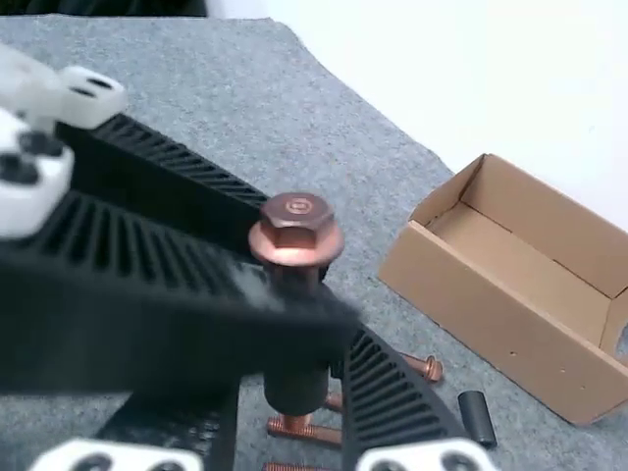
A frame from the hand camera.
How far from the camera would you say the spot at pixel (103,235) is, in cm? approximately 7.4 centimeters
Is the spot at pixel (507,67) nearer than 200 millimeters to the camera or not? nope
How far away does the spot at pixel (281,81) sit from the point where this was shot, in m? approximately 0.580 meters
